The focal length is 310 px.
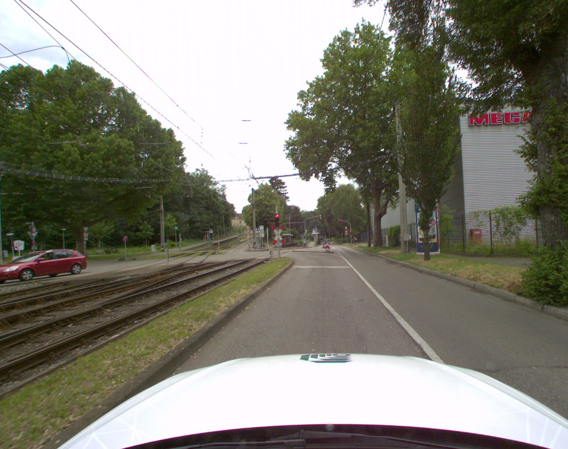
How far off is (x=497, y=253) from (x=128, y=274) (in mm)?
20434

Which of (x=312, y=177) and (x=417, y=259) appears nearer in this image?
(x=417, y=259)

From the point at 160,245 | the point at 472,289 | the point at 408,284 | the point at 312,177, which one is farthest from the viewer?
the point at 160,245

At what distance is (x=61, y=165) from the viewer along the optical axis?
108ft

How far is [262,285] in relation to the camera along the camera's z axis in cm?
893

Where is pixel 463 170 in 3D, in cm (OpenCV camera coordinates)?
(1533, -459, 2479)

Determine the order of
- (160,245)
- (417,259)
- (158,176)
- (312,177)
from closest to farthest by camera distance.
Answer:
(417,259) < (312,177) < (158,176) < (160,245)

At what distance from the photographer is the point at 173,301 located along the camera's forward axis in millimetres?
8772

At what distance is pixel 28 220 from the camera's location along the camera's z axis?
36.5m

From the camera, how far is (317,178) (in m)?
25.9

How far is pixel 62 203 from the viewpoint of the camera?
115 feet

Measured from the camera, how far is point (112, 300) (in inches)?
358

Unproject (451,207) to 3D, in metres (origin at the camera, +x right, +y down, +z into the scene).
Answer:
(15.88, -1.56, 27.45)

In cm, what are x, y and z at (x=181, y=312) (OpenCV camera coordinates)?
(-195, 170, 626)

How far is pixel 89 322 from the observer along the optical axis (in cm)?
725

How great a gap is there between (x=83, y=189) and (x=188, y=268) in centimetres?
1886

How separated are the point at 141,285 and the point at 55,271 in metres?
8.59

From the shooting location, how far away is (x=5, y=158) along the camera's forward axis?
33.8 m

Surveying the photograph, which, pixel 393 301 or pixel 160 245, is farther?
pixel 160 245

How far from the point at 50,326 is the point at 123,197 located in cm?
3712

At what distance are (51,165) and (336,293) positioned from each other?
3571cm

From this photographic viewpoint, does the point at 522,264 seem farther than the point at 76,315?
No

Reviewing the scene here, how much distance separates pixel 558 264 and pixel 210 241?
80.0 metres
